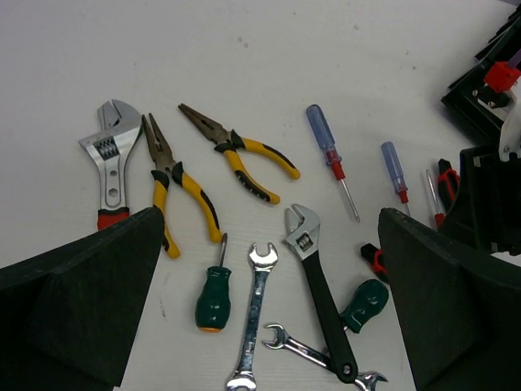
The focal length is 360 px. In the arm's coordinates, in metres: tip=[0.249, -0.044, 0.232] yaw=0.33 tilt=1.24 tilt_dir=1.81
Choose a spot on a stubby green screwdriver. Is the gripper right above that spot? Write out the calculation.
Stubby green screwdriver: at (213, 306)
Going straight down, the gripper lands at: (220, 266)
Error right in the picture: about -0.007 m
Error up in the picture: about -0.038 m
Picture right, in the arm's axes = (cos(yaw), sin(yaw)) = (cos(0.33), sin(0.33)) = (0.946, 0.324)
Picture up, in the arm's axes = (-sin(yaw), cos(yaw)) = (-0.324, 0.946)
Move = error right * picture right + error up * picture up = -0.007 * (0.946, 0.324) + (-0.038) * (-0.324, 0.946) = (0.006, -0.038) m
New position = tip + move = (0.249, -0.044) + (0.006, -0.038) = (0.255, -0.082) m
Length of the move = sqrt(0.006^2 + (-0.038)^2) = 0.038 m
Lined up (within 0.02 m)? 0.038 >= 0.02, so no
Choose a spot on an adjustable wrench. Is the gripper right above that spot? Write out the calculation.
Adjustable wrench: at (109, 147)
Going straight down, the gripper lands at: (220, 266)
Error right in the picture: about -0.122 m
Error up in the picture: about 0.119 m
Picture right, in the arm's axes = (cos(yaw), sin(yaw)) = (cos(0.33), sin(0.33)) = (0.946, 0.324)
Picture up, in the arm's axes = (-sin(yaw), cos(yaw)) = (-0.324, 0.946)
Move = error right * picture right + error up * picture up = -0.122 * (0.946, 0.324) + 0.119 * (-0.324, 0.946) = (-0.154, 0.073) m
New position = tip + move = (0.249, -0.044) + (-0.154, 0.073) = (0.095, 0.029) m
Length of the move = sqrt((-0.154)^2 + 0.073^2) = 0.170 m
Lined up (within 0.02 m)? 0.170 >= 0.02, so no
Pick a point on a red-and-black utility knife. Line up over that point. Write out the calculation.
Red-and-black utility knife: at (371, 253)
Going straight down, the gripper lands at: (220, 266)
Error right in the picture: about 0.171 m
Error up in the picture: about 0.019 m
Picture right, in the arm's axes = (cos(yaw), sin(yaw)) = (cos(0.33), sin(0.33)) = (0.946, 0.324)
Picture up, in the arm's axes = (-sin(yaw), cos(yaw)) = (-0.324, 0.946)
Move = error right * picture right + error up * picture up = 0.171 * (0.946, 0.324) + 0.019 * (-0.324, 0.946) = (0.156, 0.073) m
New position = tip + move = (0.249, -0.044) + (0.156, 0.073) = (0.405, 0.029) m
Length of the move = sqrt(0.156^2 + 0.073^2) = 0.172 m
Lined up before the move (within 0.02 m)? 0.172 >= 0.02, so no
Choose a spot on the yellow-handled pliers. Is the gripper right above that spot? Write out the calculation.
Yellow-handled pliers: at (227, 140)
Going straight down, the gripper lands at: (220, 266)
Error right in the picture: about 0.001 m
Error up in the picture: about 0.141 m
Picture right, in the arm's axes = (cos(yaw), sin(yaw)) = (cos(0.33), sin(0.33)) = (0.946, 0.324)
Picture up, in the arm's axes = (-sin(yaw), cos(yaw)) = (-0.324, 0.946)
Move = error right * picture right + error up * picture up = 0.001 * (0.946, 0.324) + 0.141 * (-0.324, 0.946) = (-0.045, 0.134) m
New position = tip + move = (0.249, -0.044) + (-0.045, 0.134) = (0.204, 0.090) m
Length of the move = sqrt((-0.045)^2 + 0.134^2) = 0.141 m
Lined up (within 0.02 m)? 0.141 >= 0.02, so no
